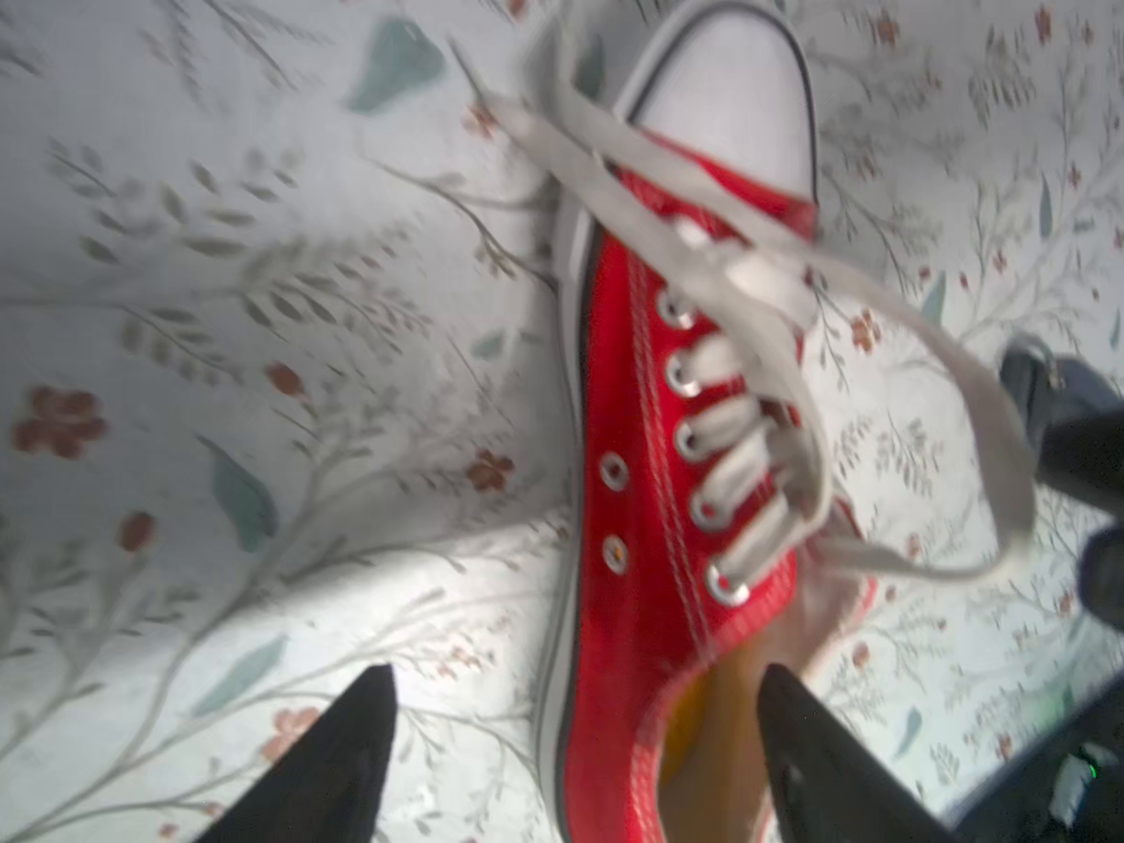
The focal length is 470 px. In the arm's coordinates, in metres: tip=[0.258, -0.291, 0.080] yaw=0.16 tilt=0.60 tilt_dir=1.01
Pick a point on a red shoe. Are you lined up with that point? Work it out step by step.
Red shoe: at (724, 557)
Going straight down, the gripper lands at: (490, 582)
Error right in the picture ≈ 0.042 m
Error up in the picture ≈ 0.020 m
Picture right, in the arm's axes = (cos(yaw), sin(yaw)) = (cos(0.16), sin(0.16)) = (0.987, 0.159)
Picture up, in the arm's axes = (-sin(yaw), cos(yaw)) = (-0.159, 0.987)
Move = error right · picture right + error up · picture up = 0.042 · (0.987, 0.159) + 0.020 · (-0.159, 0.987) = (0.038, 0.026) m
New position = tip + move = (0.258, -0.291) + (0.038, 0.026) = (0.296, -0.265) m
Distance to move = √(0.038² + 0.026²) = 0.046 m
Lined up (within 0.02 m)? 0.046 ≥ 0.02, so no
